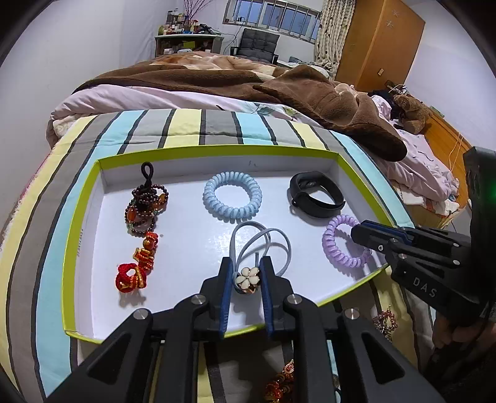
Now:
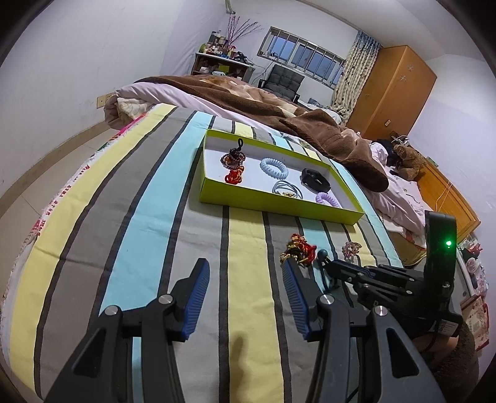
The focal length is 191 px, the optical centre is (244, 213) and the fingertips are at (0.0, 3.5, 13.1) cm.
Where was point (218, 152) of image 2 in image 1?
[128, 193]
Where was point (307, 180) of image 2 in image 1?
[302, 203]
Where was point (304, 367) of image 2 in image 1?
out of view
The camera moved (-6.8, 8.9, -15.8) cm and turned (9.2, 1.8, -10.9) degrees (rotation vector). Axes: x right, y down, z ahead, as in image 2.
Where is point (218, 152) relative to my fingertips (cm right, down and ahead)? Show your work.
Match in image 1: (128, 193)
Lens distortion: too large to triangulate
Depth ≈ 31.4 cm
Right of the camera ≈ -4.5 cm
Down from the camera ≈ -10.5 cm
From the fingertips = (right, down, depth) - fingertips = (-4.5, -10.5, 31.4) - (0.0, 3.5, 13.1) = (-4.5, -14.0, 18.3) cm
Between the fingers? no
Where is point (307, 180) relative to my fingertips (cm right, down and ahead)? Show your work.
Match in image 1: (302, 203)
Lens distortion: small
Corrected for the turn = (302, 203) rotated by (-9.2, -1.8, 10.9) degrees = (294, 244)
Shift in y = 244 - 180 = 64 px
Pixels from centre = 244 - 213 = 31 px
Depth = (focal length * move down - pixels from centre * move ahead) / shift = (191 * 8.9 - 31 * (-15.8)) / 64 = (1699.9 - (-489.8)) / 64 = 2189.7 / 64 = 34.2 cm
Right of the camera ≈ 11.7 cm
Down from the camera ≈ -6.2 cm
From the fingertips = (right, down, depth) - fingertips = (11.7, -6.2, 34.2) - (0.0, 3.5, 13.1) = (11.7, -9.7, 21.1) cm
Between the fingers? no
